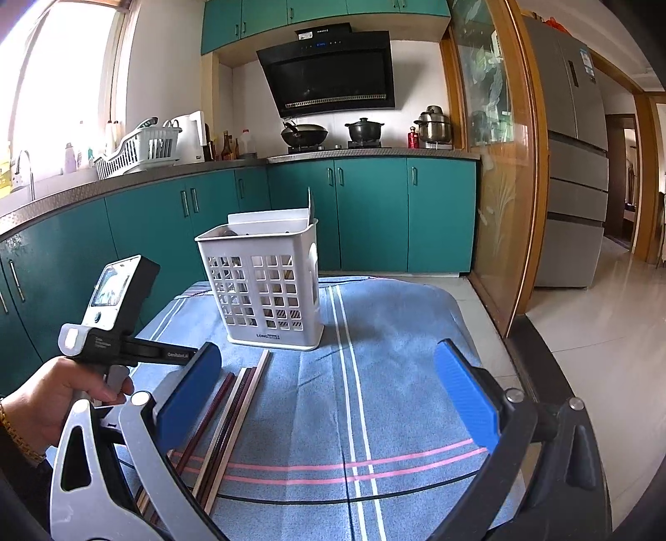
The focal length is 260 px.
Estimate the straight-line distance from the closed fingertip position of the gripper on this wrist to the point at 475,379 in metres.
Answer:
0.075

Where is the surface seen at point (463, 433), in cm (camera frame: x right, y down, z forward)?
(12.6, 15.3, 18.1)

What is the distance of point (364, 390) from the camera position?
25.1 centimetres

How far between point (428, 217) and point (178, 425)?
1.515m

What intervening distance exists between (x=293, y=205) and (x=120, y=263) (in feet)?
4.513

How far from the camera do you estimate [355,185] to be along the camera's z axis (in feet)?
4.626

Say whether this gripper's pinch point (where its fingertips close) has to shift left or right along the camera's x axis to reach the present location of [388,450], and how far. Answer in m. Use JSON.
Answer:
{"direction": "right", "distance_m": 0.050}

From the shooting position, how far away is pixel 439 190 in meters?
1.318

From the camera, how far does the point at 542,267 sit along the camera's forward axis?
116.6cm

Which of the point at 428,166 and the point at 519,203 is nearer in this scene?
the point at 519,203

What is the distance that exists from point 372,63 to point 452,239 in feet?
4.219

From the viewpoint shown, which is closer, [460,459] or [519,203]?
[460,459]

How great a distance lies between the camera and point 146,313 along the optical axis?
651 millimetres

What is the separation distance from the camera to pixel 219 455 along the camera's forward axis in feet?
0.581

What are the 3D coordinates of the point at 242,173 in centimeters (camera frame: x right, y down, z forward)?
(-44.5, -49.6, 120.1)

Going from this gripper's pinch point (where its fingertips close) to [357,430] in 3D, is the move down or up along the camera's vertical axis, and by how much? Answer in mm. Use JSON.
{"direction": "down", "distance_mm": 114}

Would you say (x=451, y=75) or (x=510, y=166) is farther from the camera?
(x=451, y=75)

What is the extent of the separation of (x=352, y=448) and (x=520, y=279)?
0.997 metres

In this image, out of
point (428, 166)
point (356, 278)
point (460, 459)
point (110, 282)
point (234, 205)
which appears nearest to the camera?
point (460, 459)

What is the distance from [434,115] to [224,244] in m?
1.736

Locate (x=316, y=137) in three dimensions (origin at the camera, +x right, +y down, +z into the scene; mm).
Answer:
(-85, -870, 1523)

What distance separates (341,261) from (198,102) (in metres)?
1.564

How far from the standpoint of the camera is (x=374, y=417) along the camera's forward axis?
218 millimetres

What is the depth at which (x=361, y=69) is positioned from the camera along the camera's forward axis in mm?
1337

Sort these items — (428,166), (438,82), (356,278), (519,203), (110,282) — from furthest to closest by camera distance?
(438,82), (428,166), (519,203), (356,278), (110,282)

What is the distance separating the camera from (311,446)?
0.634 ft

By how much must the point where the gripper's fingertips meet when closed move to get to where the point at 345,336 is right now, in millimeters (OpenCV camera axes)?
(21, 53, 208)
